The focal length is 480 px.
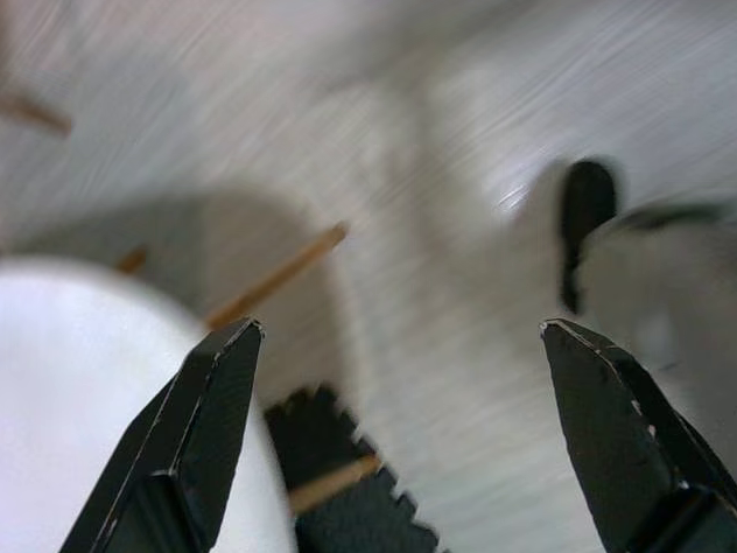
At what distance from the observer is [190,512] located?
0.239 feet

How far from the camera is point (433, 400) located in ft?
2.194

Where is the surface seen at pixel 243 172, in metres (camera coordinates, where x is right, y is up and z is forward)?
(-0.180, 0.150, 0.683)

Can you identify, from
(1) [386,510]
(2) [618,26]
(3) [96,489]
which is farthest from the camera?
(1) [386,510]

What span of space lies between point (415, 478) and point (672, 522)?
0.691 meters

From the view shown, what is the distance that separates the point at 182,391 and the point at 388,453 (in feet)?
2.226

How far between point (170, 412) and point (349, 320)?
59.4cm

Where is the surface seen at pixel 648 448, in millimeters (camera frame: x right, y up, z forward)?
(43, -26, 72)

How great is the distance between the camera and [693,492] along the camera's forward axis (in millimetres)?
65

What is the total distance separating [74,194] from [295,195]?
440 millimetres

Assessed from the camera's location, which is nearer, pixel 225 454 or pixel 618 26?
pixel 225 454

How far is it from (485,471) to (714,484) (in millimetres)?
667

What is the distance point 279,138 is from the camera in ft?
2.119

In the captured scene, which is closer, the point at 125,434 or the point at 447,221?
the point at 125,434

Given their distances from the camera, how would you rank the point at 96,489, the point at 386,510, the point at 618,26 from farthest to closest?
the point at 386,510 → the point at 618,26 → the point at 96,489

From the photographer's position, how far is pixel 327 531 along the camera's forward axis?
77.3 centimetres

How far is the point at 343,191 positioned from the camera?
0.634 m

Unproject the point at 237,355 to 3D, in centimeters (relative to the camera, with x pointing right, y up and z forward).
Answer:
(-2.7, -1.6, 9.7)

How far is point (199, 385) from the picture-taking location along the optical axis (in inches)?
3.20

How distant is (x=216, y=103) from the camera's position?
66.7 cm

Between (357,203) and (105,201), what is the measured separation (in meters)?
0.470

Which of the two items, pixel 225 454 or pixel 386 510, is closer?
pixel 225 454

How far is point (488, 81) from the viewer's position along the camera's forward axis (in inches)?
21.97
